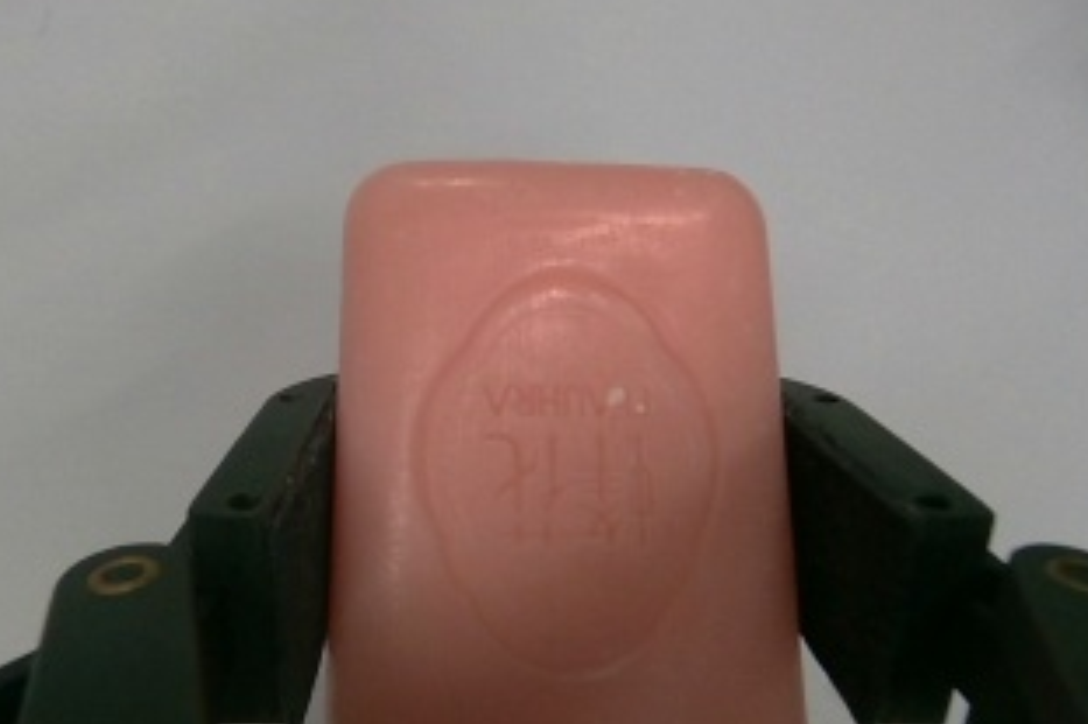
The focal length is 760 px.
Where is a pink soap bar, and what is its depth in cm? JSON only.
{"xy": [564, 620], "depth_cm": 7.6}
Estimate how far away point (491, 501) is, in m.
0.08
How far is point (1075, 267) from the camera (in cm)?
16.7
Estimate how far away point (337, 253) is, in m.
0.16
